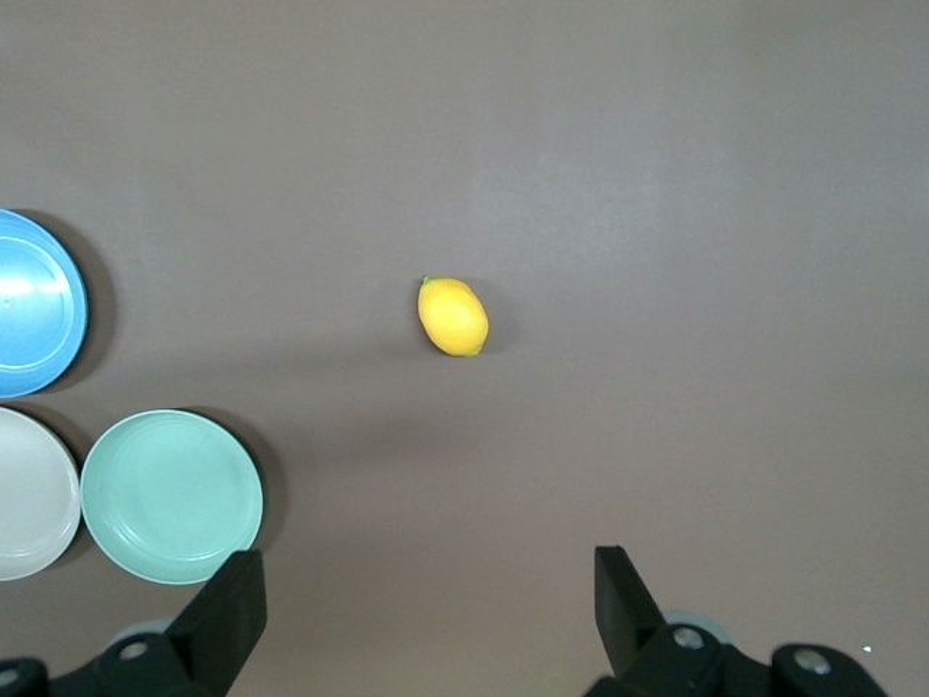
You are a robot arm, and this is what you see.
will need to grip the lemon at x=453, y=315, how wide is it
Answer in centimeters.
The lemon at x=453, y=315: about 6.6 cm.
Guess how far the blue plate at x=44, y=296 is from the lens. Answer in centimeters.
The camera is 58.6 cm from the blue plate at x=44, y=296.
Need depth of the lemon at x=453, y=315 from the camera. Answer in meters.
I'd estimate 0.543 m.
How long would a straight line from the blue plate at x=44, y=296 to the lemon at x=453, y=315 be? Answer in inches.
roughly 17.1 in
